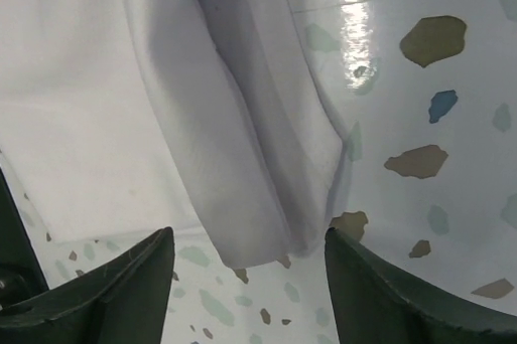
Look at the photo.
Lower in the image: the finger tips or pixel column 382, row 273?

pixel column 382, row 273

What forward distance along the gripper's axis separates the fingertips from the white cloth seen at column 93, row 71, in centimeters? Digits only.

6.2

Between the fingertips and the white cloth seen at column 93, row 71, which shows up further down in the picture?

the fingertips

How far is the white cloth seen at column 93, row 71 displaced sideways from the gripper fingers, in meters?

left 0.065

